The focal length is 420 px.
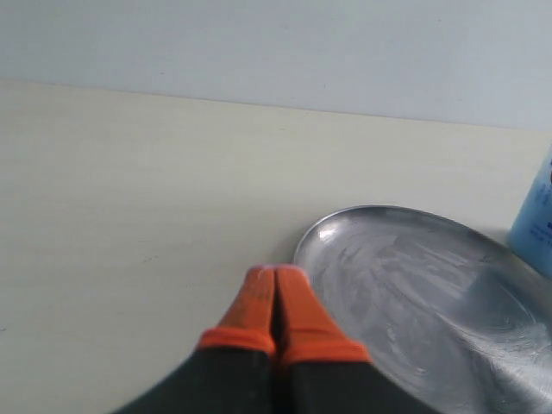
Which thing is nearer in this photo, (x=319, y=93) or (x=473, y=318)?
(x=473, y=318)

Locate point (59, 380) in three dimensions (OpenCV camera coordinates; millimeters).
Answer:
(-137, 123, 272)

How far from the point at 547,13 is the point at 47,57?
736mm

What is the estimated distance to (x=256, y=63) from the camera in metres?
0.636

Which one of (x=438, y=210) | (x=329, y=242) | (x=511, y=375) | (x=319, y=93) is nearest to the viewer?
(x=511, y=375)

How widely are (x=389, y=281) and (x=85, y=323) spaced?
0.822 feet

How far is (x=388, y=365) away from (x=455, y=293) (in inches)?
4.45

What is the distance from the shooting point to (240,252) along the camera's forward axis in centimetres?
39.1

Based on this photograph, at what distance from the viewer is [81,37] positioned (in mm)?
581

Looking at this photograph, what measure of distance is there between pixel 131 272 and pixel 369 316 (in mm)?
198

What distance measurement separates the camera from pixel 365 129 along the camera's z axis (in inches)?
26.09

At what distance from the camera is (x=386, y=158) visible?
23.35 inches

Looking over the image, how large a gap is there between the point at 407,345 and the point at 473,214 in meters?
0.239

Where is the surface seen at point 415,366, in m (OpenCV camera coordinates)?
(0.103, 0.131, 0.315)

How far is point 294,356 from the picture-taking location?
3.02 inches

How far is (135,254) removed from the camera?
0.370 m

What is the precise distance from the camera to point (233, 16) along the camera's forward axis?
59.2cm

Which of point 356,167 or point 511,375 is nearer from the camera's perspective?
point 511,375

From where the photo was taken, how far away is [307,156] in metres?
0.562

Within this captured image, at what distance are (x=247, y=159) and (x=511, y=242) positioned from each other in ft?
1.027

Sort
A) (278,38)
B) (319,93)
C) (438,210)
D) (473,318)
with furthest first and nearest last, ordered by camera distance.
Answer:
(319,93)
(278,38)
(438,210)
(473,318)

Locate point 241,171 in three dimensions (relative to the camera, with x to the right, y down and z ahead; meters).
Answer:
(-0.040, -0.020, 0.506)
